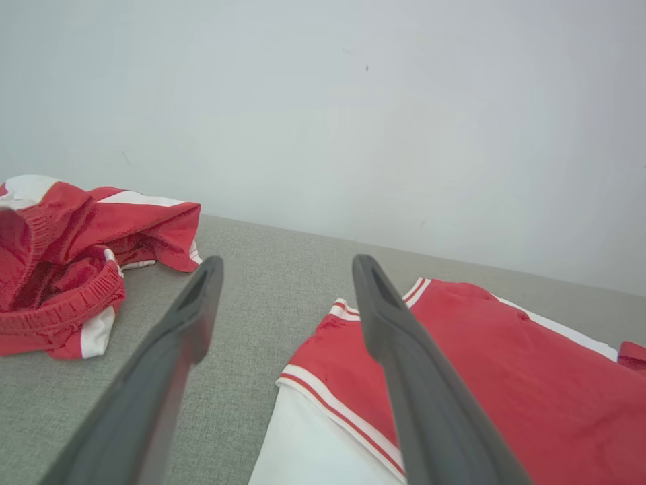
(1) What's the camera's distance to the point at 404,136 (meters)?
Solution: 0.597 meters
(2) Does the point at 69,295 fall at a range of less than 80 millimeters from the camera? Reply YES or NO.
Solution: NO
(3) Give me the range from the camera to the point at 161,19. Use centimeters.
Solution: 49.0 centimeters
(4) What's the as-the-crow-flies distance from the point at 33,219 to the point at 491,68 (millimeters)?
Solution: 656 millimeters
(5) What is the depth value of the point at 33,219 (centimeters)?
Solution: 18.6 centimeters
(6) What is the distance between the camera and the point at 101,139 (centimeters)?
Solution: 54.7 centimeters
